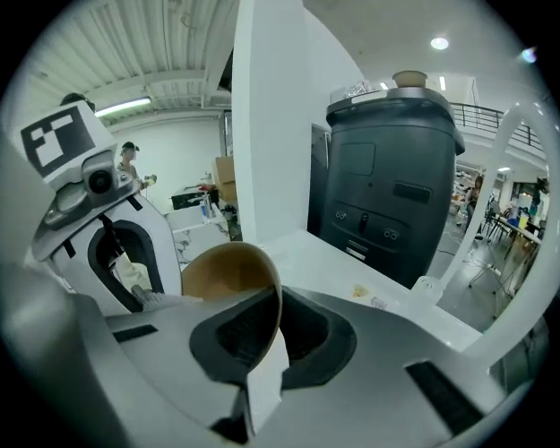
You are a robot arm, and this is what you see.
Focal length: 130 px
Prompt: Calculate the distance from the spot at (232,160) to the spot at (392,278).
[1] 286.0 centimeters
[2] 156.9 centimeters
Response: 2

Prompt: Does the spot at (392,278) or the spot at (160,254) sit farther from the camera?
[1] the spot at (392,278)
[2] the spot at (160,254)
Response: 1

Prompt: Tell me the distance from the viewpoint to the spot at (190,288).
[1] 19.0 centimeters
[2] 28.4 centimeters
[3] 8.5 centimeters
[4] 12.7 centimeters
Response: 4

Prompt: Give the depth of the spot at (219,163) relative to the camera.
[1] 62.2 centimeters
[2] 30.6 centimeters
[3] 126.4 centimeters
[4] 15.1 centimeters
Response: 3

